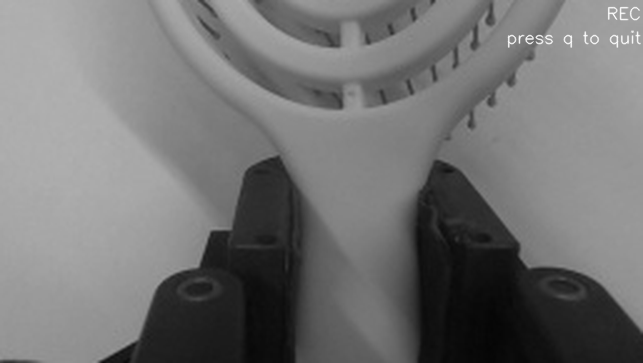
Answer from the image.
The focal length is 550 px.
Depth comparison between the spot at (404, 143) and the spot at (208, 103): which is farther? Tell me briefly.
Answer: That's the spot at (208, 103).
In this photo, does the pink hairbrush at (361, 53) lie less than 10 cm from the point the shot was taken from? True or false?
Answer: true
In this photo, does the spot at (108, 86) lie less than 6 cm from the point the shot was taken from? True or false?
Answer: false
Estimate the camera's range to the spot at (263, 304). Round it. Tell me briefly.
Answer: Around 6 cm.
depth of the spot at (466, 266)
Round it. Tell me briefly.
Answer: 7 cm or so.
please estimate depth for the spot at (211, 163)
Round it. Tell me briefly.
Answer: Close to 12 cm.
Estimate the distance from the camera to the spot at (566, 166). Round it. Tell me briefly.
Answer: About 13 cm.
